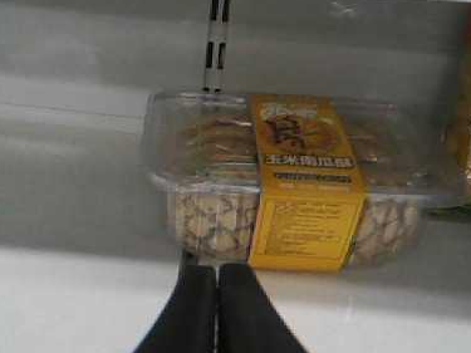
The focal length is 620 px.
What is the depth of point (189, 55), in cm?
61.9
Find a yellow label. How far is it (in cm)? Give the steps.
Location: (312, 184)
Edges: (261, 182), (364, 182)
Apparent size = 364 - 261 = 103 px
Real size ~ 7.3 cm
Depth = focal length * real size / apparent size = 620 * 7.3 / 103 = 43.9 cm
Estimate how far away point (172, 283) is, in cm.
47.2
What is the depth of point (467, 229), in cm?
56.0
